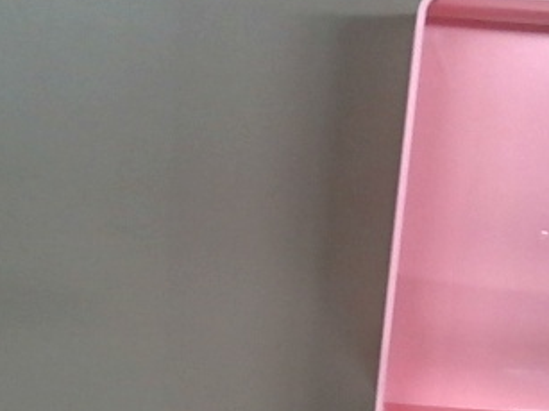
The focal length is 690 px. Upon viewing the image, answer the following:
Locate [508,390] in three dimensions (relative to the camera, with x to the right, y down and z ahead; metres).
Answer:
(0.190, 0.150, 0.539)

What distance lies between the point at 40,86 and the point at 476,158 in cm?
31.8

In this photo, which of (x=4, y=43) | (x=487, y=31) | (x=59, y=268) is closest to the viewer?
(x=487, y=31)

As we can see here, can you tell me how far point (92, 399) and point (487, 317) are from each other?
33.0cm

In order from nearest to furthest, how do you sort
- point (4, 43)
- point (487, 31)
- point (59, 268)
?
point (487, 31)
point (4, 43)
point (59, 268)

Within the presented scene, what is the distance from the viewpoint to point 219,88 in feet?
1.668

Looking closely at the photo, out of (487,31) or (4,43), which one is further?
(4,43)

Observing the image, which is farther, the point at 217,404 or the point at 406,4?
the point at 217,404

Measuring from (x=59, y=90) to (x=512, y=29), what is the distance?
0.320 metres

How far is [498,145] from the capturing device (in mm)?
499

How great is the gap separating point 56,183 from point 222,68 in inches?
6.00

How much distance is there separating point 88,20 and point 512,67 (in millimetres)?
296

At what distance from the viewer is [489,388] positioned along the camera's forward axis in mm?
540

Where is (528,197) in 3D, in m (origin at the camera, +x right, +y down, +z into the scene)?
(0.187, -0.006, 0.505)

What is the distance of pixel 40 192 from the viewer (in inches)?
21.07

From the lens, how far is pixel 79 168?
0.529 m

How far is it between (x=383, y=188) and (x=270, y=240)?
0.093 metres

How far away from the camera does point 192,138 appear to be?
51.7 centimetres

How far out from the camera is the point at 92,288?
549mm

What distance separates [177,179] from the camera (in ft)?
1.721

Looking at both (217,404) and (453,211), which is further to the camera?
(217,404)

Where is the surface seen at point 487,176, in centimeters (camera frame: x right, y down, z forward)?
(15.6, -2.1, 50.4)

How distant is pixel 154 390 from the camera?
1.852 feet
